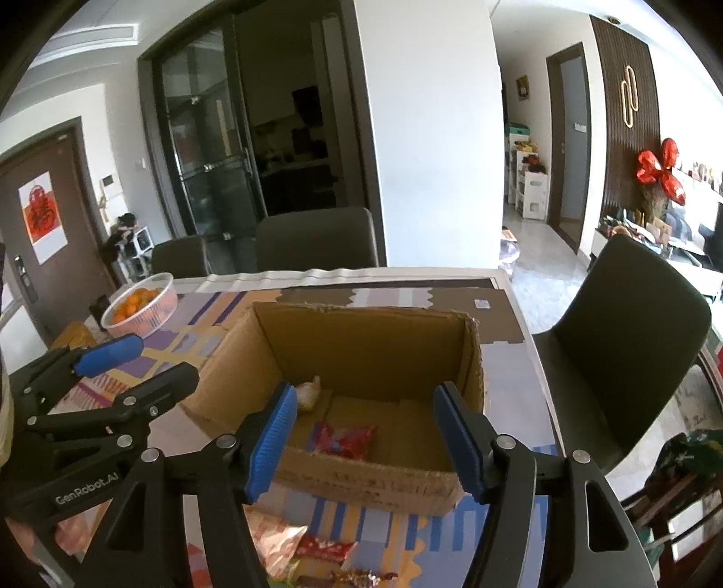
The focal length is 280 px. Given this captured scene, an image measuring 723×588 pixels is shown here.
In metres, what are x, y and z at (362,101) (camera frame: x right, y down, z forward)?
(-0.015, -0.939, 0.991)

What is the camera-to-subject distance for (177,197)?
5.131 ft

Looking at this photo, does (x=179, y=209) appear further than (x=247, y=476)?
Yes

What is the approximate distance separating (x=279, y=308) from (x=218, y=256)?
6.263ft

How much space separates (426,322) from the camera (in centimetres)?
25.2

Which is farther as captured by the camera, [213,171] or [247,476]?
[213,171]

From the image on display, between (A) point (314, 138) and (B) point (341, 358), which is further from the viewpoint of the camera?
(A) point (314, 138)

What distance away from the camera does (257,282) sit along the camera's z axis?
2.209ft

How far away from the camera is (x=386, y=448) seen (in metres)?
0.288

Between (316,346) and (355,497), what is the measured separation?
0.167 meters

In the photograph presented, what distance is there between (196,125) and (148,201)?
2.337 ft

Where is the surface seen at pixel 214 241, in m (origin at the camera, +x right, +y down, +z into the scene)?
(-1.100, -0.511, 1.774)

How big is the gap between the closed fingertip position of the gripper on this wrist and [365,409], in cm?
22.3

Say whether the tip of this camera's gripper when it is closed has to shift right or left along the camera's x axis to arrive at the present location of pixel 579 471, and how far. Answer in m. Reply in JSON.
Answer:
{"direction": "right", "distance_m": 0.062}

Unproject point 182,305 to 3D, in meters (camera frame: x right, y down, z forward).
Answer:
(-0.499, -0.017, 0.643)

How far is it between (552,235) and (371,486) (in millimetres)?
3239

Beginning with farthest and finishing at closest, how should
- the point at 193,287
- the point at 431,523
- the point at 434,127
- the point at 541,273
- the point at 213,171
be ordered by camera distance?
the point at 541,273
the point at 213,171
the point at 434,127
the point at 193,287
the point at 431,523

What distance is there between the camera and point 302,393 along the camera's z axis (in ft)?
1.062

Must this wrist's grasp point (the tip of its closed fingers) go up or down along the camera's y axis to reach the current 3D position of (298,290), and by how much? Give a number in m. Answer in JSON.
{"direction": "up", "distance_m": 0.085}

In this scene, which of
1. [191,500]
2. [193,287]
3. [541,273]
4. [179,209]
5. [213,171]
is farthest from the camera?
[541,273]

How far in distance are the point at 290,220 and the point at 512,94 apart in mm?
4436

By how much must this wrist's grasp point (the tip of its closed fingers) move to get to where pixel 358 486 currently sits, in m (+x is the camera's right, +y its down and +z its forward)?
(-0.007, 0.091, 0.045)

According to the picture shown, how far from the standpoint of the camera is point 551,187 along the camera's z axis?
251.9cm

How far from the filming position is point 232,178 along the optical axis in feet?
4.800

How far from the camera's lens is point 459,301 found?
0.508 m

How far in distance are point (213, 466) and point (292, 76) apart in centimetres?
384.8

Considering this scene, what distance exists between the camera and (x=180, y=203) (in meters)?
1.590
